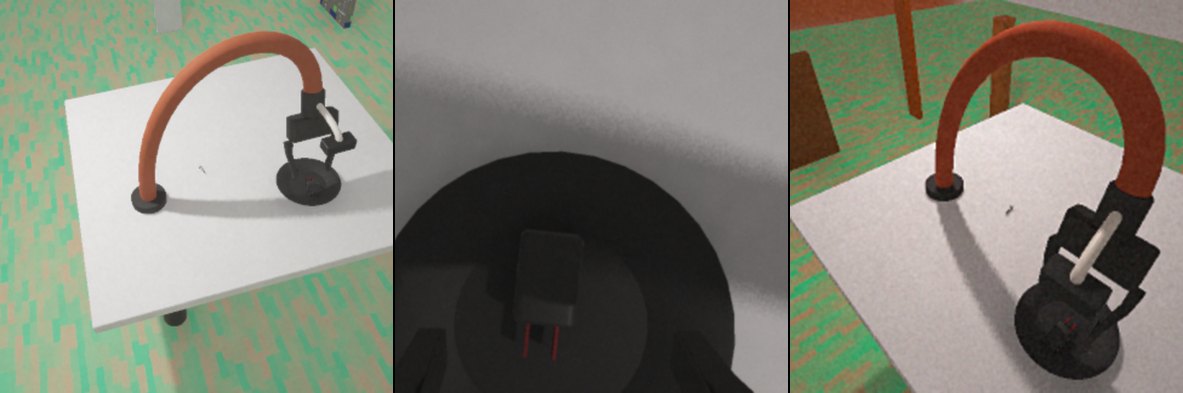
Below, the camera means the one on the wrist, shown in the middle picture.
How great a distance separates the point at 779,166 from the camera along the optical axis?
0.200m

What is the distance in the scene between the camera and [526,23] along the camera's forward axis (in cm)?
18.0

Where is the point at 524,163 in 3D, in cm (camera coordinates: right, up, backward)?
(-3.0, 1.5, -16.6)

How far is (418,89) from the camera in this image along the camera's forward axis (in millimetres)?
172

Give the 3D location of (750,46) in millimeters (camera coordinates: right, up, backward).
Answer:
(74, 71, -197)

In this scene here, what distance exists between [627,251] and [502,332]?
0.227 feet

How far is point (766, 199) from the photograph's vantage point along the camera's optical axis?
0.200m

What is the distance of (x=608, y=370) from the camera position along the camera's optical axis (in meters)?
0.184

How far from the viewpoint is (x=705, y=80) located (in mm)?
194

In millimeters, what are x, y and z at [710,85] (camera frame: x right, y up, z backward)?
(55, 53, -194)

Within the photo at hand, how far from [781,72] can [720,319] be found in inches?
4.71

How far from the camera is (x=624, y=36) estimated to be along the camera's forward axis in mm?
188

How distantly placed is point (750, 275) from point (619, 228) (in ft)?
0.229

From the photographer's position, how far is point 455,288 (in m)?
0.171

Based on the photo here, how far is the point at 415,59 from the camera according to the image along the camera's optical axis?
0.564ft
